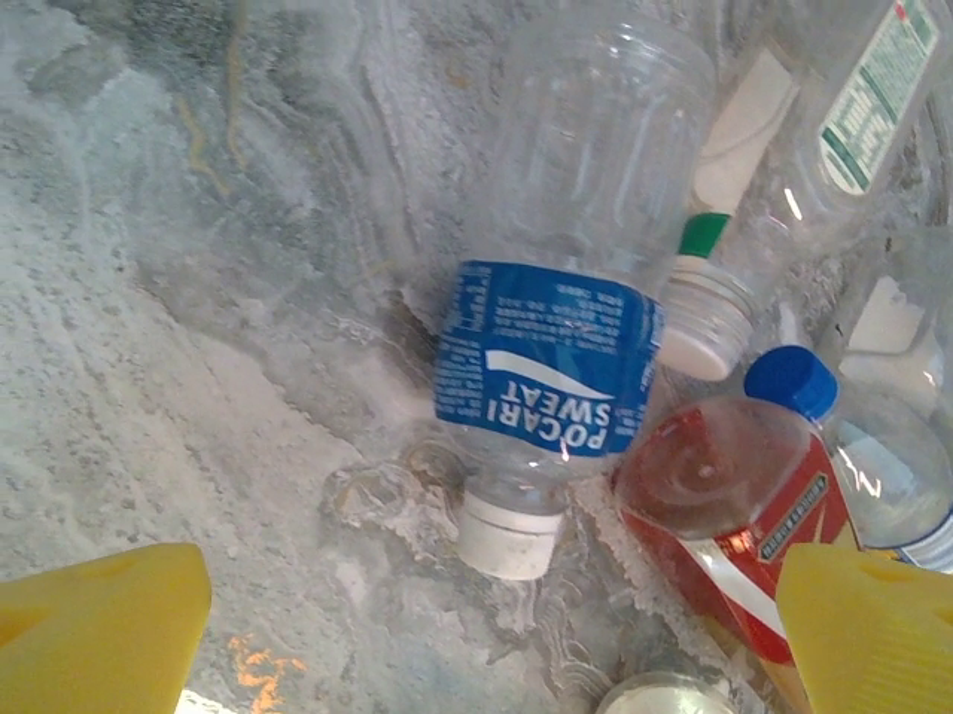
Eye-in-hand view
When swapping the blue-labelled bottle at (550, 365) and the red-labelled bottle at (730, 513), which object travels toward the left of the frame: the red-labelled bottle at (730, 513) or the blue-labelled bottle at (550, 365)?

The red-labelled bottle.

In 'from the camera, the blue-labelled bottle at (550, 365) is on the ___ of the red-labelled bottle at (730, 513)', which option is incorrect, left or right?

Right.

